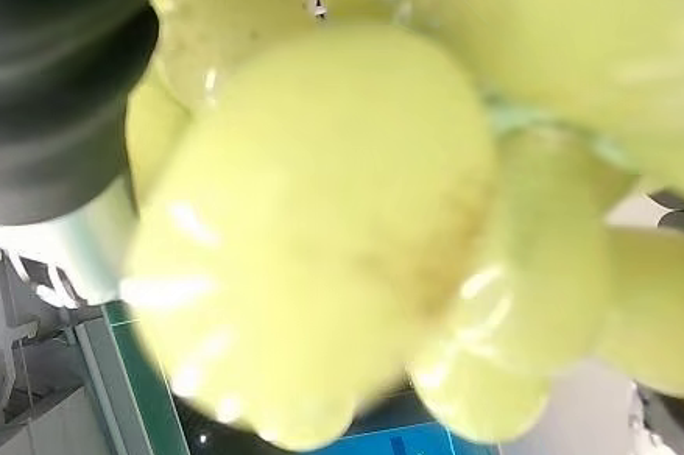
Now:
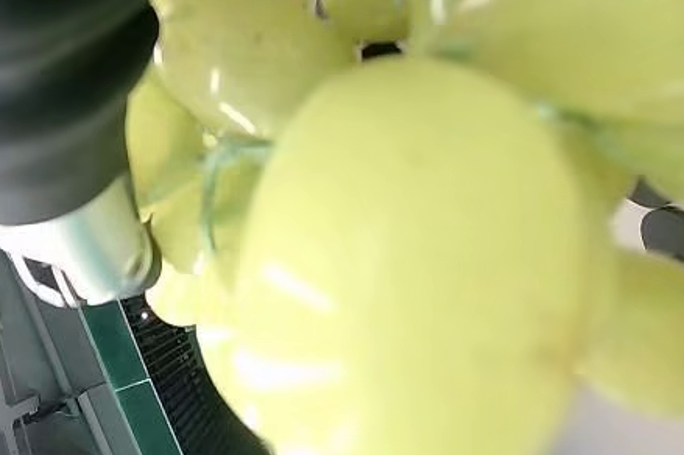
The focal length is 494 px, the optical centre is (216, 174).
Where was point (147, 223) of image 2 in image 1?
hidden
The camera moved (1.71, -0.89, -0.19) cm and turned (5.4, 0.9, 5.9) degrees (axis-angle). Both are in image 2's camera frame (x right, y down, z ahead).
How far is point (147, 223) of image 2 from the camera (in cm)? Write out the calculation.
In image 1: hidden, so can't triangulate
Depth ≈ 9.9 cm
